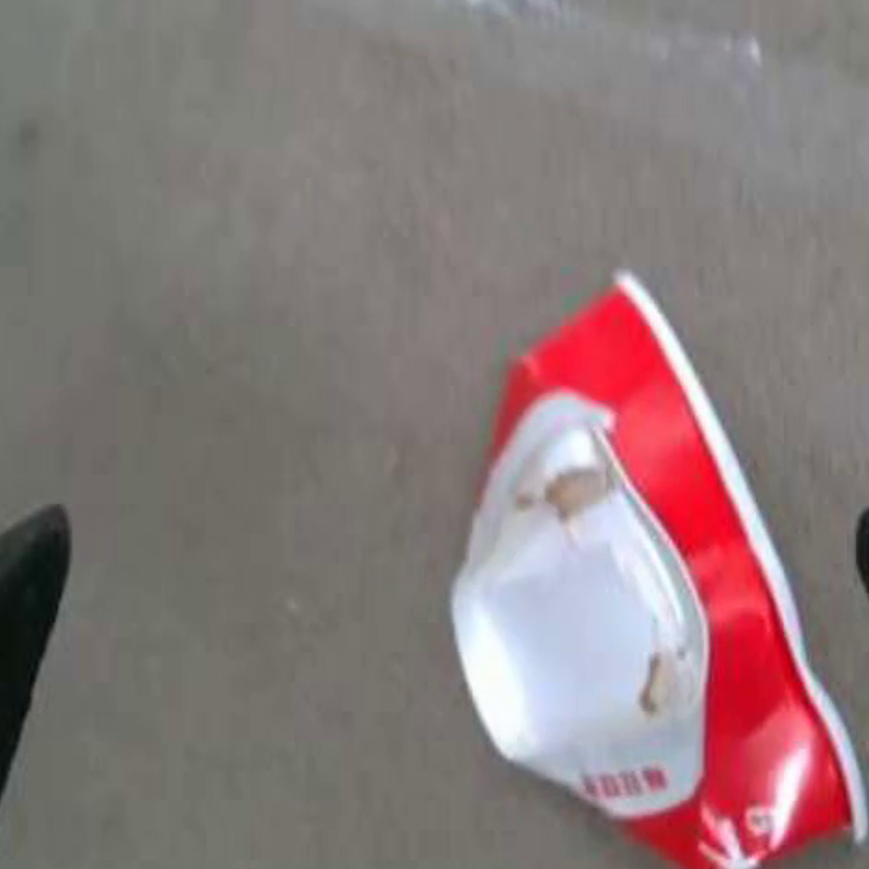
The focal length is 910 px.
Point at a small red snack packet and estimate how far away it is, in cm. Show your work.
Location: (590, 651)
Edges: (464, 665), (771, 544)
Size in the image = √((771 − 464)² + (665 − 544)²) = 330 px
Actual size ≈ 12.4 cm
Distance from the camera = focal length × actual size / size in the image = 910 × 12.4 / 330 = 34.2 cm
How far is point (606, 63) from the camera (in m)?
0.456
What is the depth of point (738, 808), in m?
0.321
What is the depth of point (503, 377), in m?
0.403
